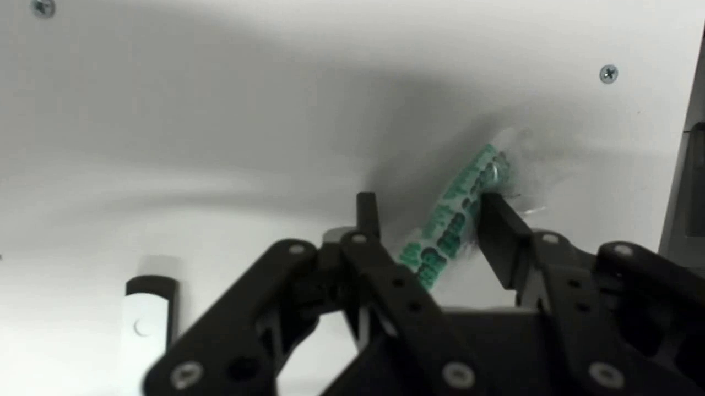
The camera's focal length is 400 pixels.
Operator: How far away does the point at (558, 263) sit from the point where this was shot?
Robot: It's 108 mm away.
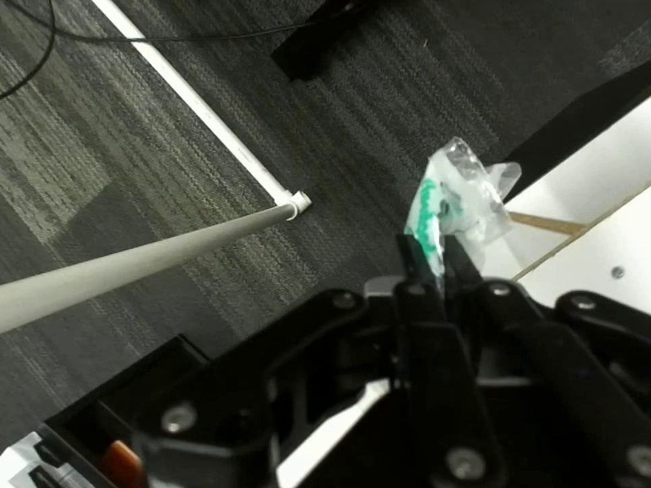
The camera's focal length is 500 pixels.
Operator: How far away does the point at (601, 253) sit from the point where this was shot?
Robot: It's 315 mm away.
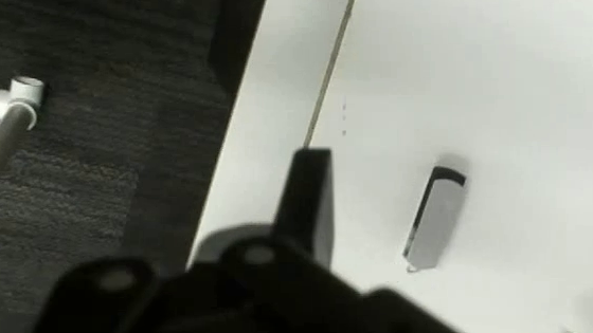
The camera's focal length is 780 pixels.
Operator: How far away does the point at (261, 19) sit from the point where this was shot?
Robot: It's 666 mm away.
